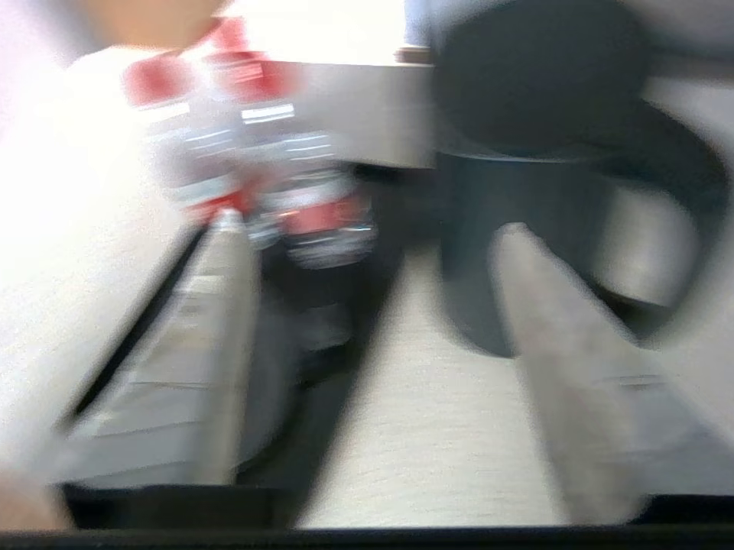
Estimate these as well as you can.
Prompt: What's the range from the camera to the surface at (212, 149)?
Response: 39.2 cm

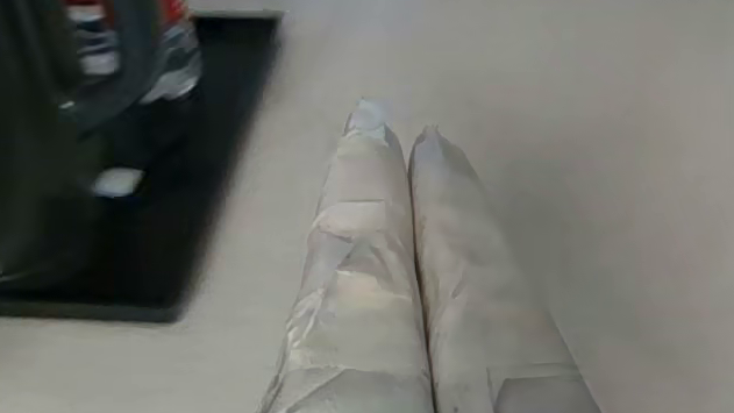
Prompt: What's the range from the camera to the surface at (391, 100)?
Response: 55.5 cm

